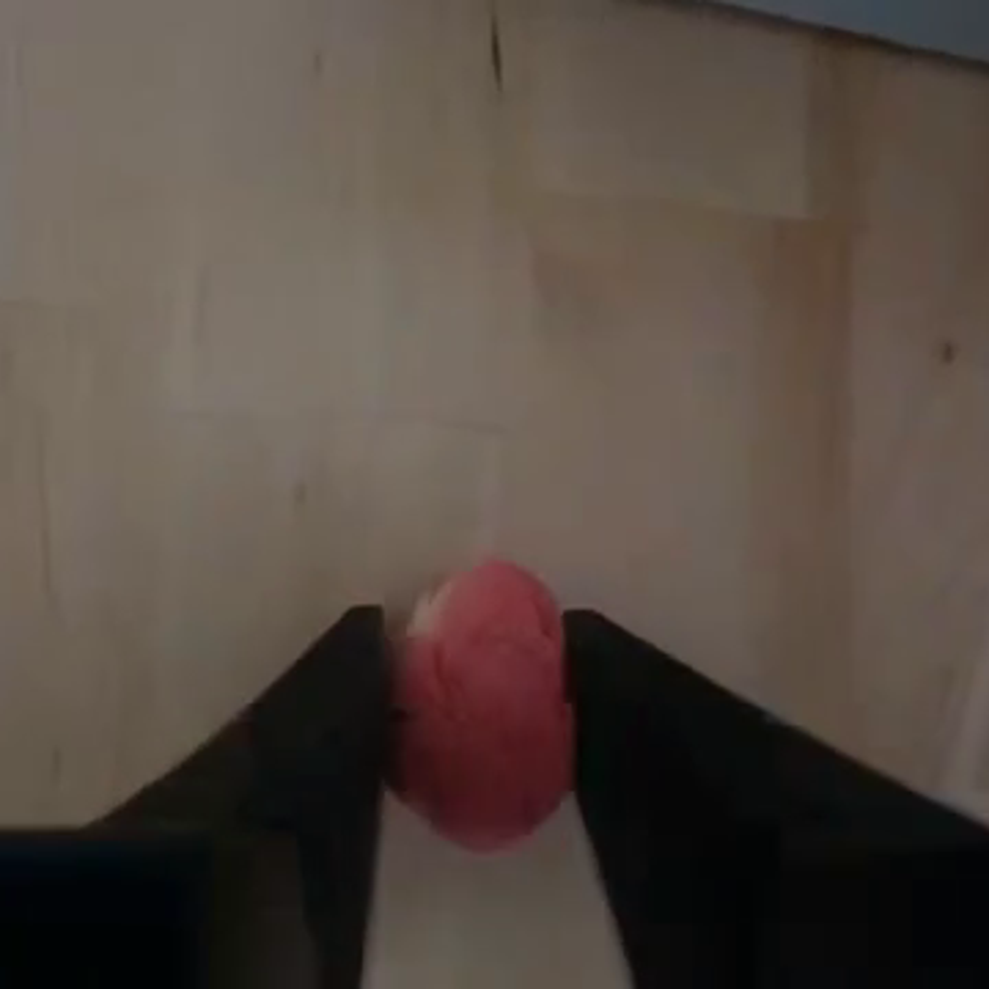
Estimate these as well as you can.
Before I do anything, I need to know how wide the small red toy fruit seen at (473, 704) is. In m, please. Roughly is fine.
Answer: I'd say 0.02 metres.
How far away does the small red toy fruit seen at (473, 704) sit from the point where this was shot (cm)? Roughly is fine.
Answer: 9 centimetres from the camera.
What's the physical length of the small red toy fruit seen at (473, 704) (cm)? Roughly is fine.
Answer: Looks like 3 centimetres.
